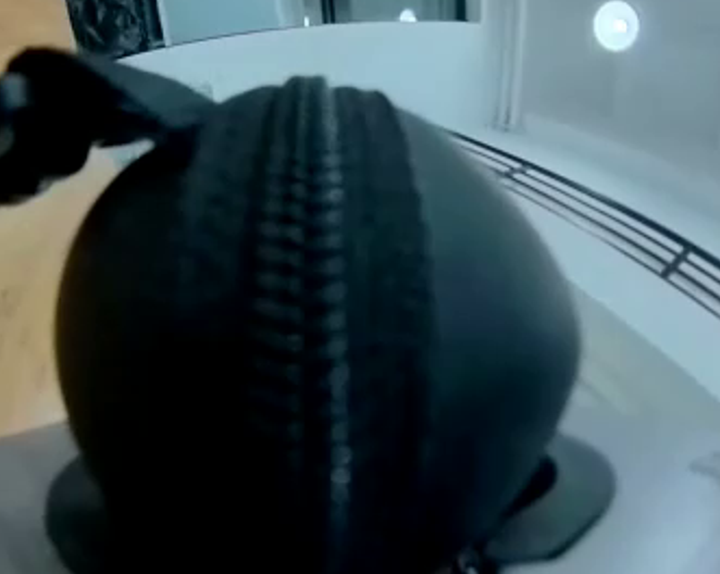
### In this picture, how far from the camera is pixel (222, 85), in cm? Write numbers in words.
two hundred forty-one centimetres

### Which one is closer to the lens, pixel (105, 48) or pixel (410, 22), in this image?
pixel (105, 48)

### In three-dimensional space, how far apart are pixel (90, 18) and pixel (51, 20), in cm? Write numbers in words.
two hundred forty-seven centimetres

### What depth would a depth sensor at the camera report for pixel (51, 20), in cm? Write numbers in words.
thirty-two centimetres

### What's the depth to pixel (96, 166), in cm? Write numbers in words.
fifty-three centimetres

